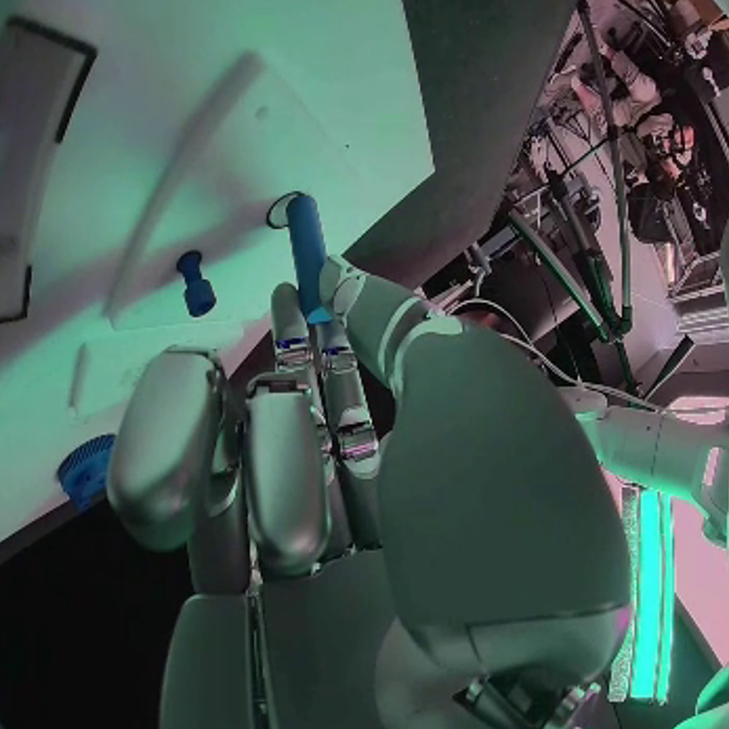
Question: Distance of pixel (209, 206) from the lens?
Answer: approx. 3.9 inches

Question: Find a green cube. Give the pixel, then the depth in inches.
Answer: no green cube in this image

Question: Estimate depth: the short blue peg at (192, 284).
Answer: approx. 4.4 inches

